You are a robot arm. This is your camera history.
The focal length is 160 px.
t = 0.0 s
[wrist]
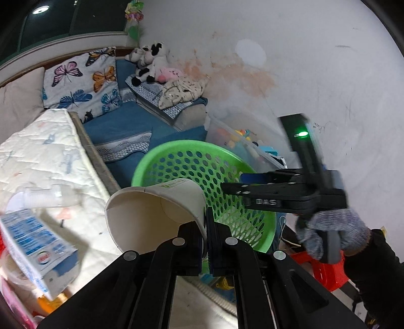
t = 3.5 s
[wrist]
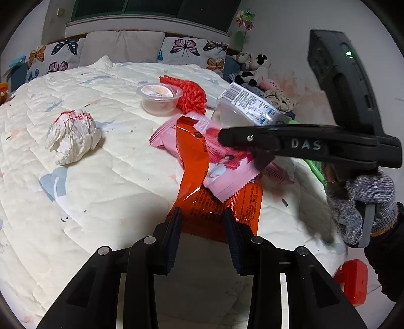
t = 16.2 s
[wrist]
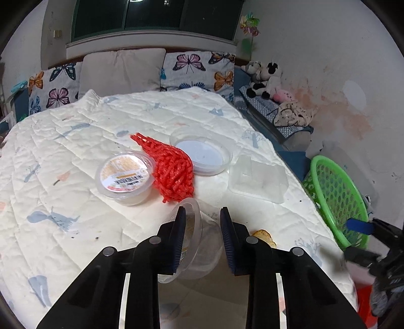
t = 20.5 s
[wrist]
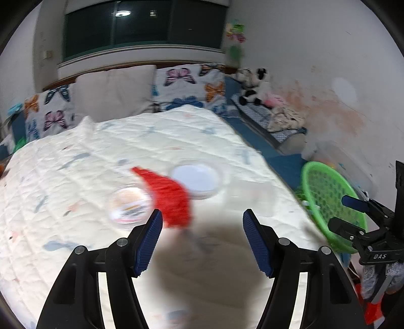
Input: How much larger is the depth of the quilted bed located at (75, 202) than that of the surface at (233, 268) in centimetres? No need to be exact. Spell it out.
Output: three centimetres
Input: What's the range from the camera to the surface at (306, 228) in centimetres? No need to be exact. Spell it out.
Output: twenty centimetres
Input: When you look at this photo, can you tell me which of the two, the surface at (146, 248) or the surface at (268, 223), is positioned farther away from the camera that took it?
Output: the surface at (268, 223)
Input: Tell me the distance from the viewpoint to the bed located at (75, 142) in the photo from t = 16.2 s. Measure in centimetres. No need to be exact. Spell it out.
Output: twenty-one centimetres
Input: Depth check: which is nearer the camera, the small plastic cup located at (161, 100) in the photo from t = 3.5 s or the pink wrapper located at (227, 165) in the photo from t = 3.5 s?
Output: the pink wrapper
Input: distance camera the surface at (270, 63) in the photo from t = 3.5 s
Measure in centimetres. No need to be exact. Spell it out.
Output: one hundred five centimetres
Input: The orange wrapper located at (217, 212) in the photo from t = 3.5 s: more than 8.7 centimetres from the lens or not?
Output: yes
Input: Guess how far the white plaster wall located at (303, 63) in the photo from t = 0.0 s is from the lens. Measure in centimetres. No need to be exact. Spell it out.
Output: forty-nine centimetres
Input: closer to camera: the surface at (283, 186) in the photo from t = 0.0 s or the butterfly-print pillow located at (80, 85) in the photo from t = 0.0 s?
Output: the surface at (283, 186) in the photo from t = 0.0 s
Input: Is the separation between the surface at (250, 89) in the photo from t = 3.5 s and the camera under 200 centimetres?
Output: yes
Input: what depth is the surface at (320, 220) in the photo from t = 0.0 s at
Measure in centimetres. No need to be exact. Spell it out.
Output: fourteen centimetres
